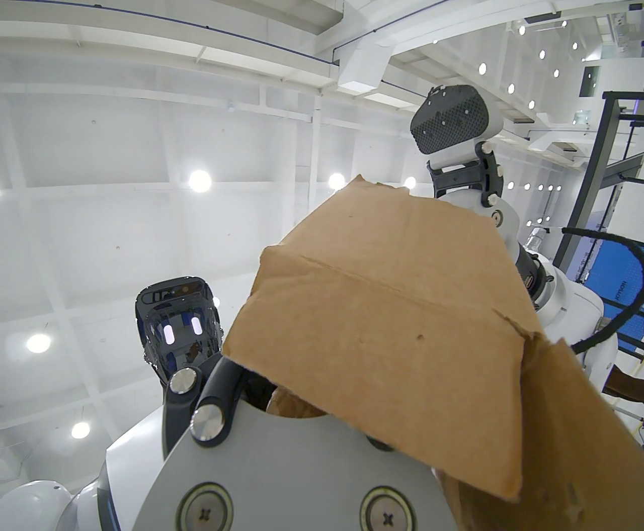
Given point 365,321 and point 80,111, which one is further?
point 80,111

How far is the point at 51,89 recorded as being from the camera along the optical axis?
2442 millimetres

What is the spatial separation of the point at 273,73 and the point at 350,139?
1575 millimetres

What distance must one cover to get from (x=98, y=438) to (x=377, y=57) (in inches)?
285.91

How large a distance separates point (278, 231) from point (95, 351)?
3.249 meters

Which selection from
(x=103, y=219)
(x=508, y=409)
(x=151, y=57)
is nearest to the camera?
(x=508, y=409)

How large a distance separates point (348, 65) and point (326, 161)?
1.362m

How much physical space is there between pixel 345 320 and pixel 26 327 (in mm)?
4830

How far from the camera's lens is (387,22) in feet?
8.888

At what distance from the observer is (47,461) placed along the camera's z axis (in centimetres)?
369.1

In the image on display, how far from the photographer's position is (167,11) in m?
2.516

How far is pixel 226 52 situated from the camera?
102.75 inches

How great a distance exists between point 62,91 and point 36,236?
5.628 feet

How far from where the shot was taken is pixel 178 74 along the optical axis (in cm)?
287.3

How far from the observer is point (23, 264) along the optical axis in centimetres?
287.5

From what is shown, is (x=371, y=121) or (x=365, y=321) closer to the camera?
(x=365, y=321)

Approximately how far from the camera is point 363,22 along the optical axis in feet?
9.482

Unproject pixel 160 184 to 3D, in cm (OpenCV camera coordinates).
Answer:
(-188.0, -100.0, 322.7)

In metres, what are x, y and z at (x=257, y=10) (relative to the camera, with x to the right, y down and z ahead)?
(-0.551, -3.190, 2.900)

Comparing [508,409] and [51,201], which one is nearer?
[508,409]

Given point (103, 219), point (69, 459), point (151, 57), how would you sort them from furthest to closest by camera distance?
point (69, 459) > point (103, 219) > point (151, 57)

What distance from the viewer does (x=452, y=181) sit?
0.170 m

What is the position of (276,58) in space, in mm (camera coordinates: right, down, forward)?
(-299, -2445, 2833)
